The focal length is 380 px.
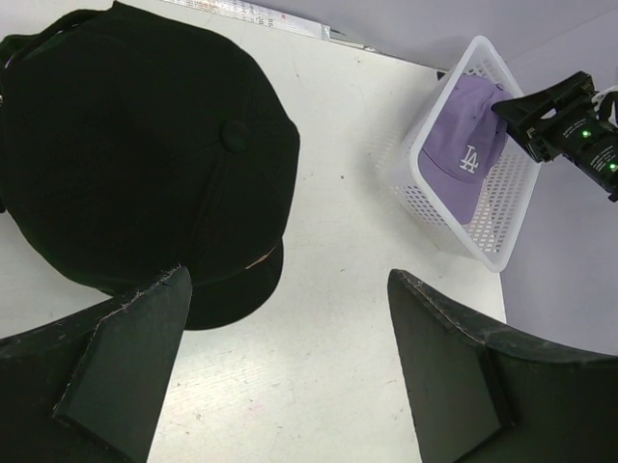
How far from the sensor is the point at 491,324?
0.090 m

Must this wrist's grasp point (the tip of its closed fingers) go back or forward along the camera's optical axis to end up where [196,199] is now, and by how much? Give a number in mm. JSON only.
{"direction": "forward", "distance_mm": 44}

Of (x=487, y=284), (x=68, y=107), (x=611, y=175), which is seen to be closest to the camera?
(x=68, y=107)

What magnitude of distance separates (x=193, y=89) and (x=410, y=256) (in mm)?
529

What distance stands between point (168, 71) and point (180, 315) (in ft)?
0.400

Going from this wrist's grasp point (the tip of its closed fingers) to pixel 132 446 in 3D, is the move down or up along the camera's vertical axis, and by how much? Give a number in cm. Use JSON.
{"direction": "down", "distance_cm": 4.0}

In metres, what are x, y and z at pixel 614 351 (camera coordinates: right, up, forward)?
(0.565, -0.210, 0.677)

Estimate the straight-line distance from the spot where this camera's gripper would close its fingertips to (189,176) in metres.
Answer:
0.078

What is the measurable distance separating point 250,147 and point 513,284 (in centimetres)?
79.5

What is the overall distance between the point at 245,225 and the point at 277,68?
39.6 centimetres

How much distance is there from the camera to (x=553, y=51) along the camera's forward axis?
72.3 cm

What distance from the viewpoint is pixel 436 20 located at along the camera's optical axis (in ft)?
2.067

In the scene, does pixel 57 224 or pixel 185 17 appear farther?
pixel 185 17

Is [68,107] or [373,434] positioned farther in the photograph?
[373,434]

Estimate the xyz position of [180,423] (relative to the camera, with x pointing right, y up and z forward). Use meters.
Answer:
(-0.135, -0.211, 0.419)

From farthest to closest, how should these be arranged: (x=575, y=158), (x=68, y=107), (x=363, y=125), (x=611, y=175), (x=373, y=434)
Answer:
(x=363, y=125) > (x=373, y=434) > (x=575, y=158) > (x=611, y=175) > (x=68, y=107)

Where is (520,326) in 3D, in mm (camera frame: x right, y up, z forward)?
(471, -196, 806)

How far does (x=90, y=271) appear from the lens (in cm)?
20.9

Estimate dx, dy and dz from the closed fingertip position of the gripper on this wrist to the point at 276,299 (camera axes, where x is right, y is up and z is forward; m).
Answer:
(-0.028, -0.068, 0.351)

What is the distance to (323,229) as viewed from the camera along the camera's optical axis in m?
0.554

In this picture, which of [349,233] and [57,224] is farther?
[349,233]

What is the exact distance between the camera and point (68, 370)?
0.073 m

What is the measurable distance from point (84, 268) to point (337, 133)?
0.454 m

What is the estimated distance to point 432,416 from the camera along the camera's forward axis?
0.101 m

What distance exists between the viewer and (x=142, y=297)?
10.8 centimetres

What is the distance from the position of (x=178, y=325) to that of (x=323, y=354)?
0.423m

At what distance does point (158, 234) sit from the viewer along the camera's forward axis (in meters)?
0.198
